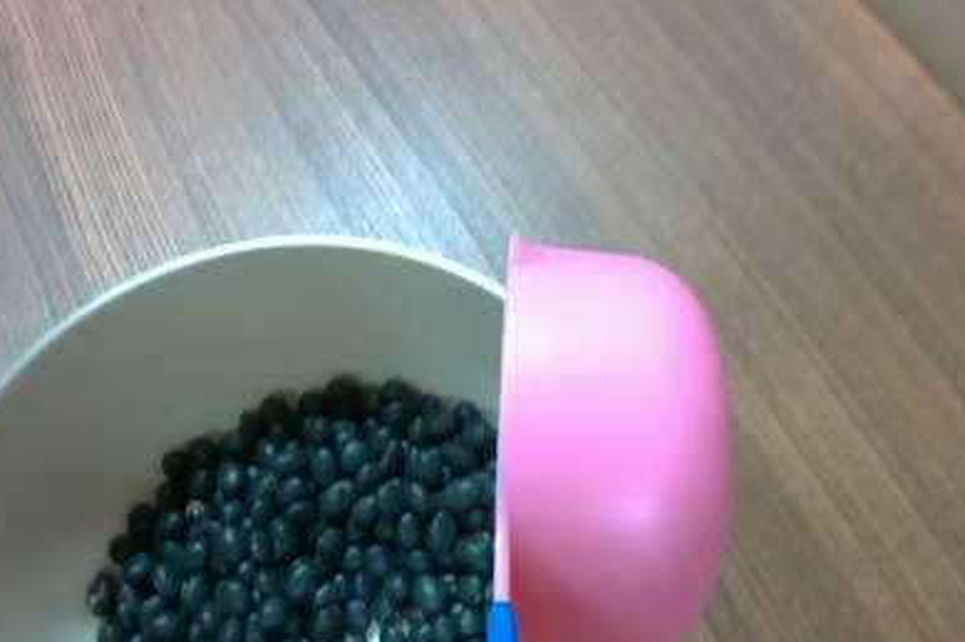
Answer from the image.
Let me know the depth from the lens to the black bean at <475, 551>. 22.3 cm, roughly.
